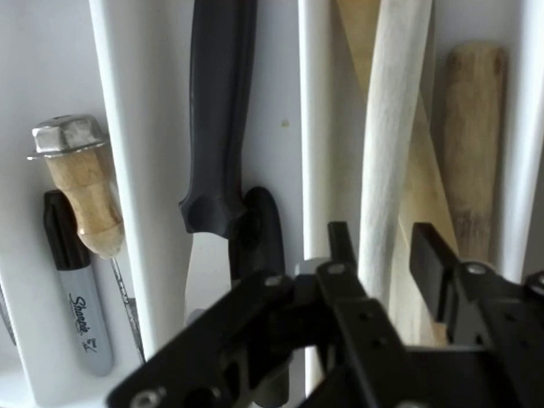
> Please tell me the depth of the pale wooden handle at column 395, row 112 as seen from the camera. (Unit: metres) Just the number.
0.155
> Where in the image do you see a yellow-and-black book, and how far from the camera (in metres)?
No yellow-and-black book in this image
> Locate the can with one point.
Not found
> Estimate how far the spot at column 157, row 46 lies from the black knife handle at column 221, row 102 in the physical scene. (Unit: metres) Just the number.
0.051
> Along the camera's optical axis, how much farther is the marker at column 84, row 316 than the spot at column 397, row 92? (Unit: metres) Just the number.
0.152
